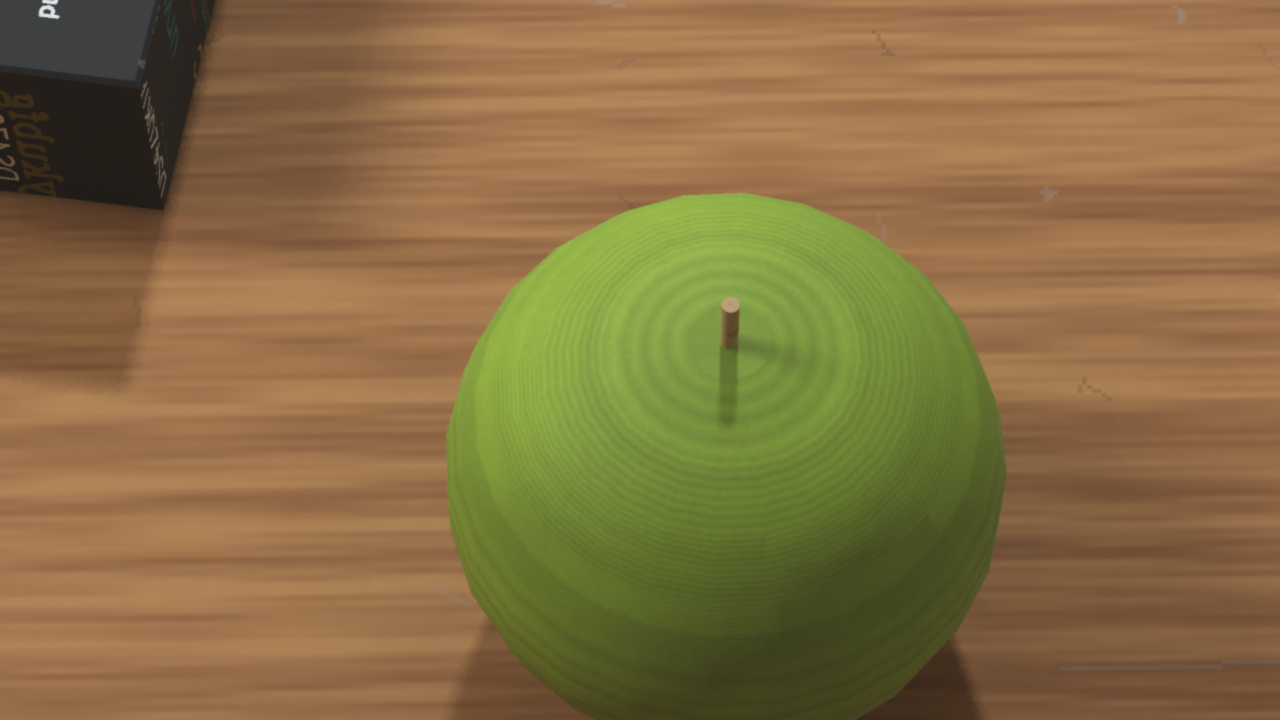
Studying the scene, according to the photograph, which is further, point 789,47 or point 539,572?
point 789,47

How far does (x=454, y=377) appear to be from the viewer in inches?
25.16

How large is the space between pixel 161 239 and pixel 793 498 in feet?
0.493

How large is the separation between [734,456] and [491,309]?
0.107 m

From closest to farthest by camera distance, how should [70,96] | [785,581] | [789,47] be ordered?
[785,581] → [70,96] → [789,47]

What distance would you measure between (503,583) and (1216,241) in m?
0.152

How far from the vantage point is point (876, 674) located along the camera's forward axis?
56.6 centimetres

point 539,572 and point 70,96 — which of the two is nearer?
point 539,572

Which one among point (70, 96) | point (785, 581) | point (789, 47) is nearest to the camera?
point (785, 581)

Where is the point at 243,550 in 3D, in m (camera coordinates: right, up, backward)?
(-0.063, -0.030, -0.624)

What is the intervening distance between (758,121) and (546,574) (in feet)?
0.431

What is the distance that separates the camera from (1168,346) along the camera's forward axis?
0.642m

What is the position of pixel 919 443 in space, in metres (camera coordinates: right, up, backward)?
(0.039, -0.012, -0.557)

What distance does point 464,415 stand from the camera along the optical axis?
57.3cm

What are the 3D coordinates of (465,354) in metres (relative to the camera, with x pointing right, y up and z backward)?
(-0.028, 0.001, -0.641)

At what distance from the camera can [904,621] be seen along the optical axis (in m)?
0.561

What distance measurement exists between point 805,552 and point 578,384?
4.0cm

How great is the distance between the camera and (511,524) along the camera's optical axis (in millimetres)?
561

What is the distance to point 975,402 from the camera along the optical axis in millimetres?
570

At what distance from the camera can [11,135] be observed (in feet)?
2.102

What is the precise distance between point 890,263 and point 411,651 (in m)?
0.102

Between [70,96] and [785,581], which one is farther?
[70,96]

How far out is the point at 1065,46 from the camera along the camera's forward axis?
67.1 cm
